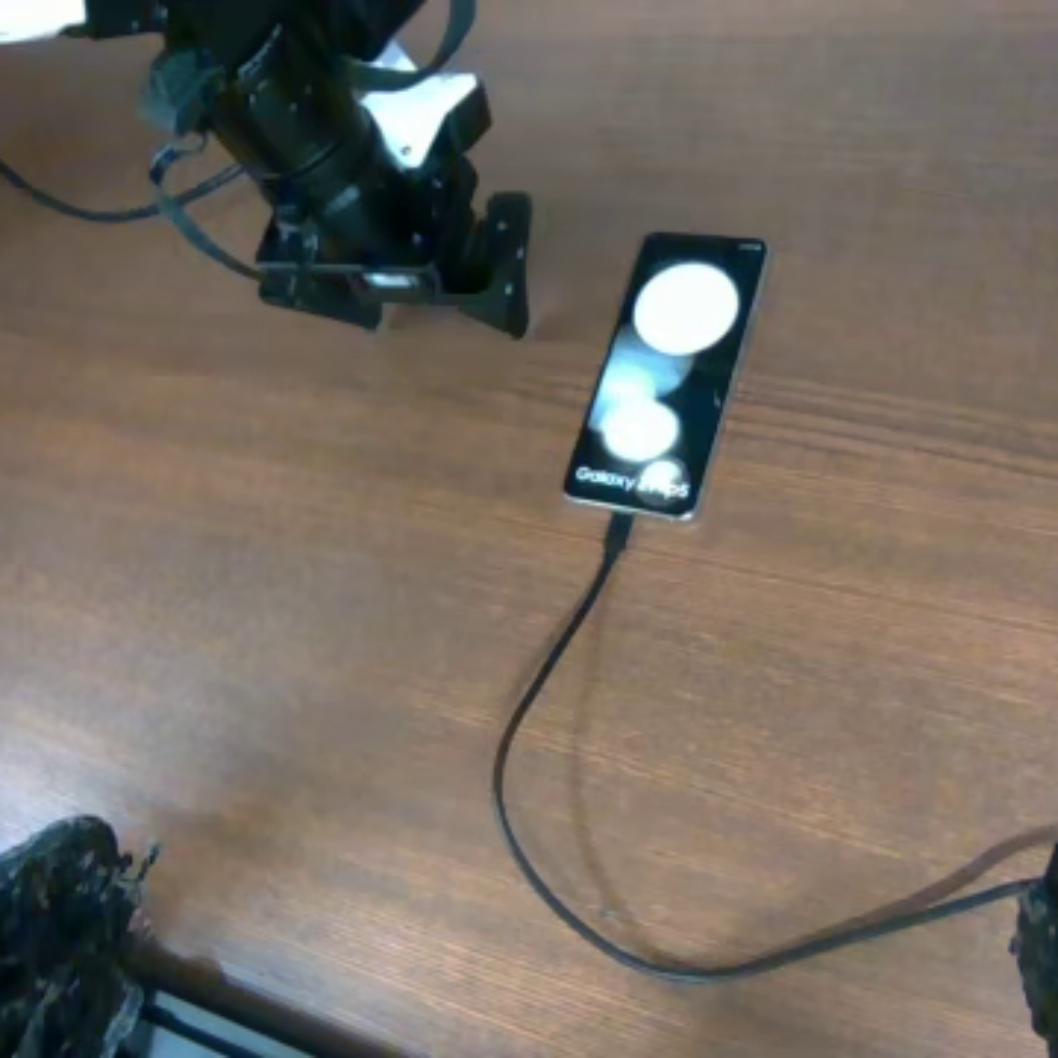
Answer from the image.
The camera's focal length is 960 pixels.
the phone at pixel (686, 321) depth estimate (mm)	506
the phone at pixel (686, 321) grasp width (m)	0.068
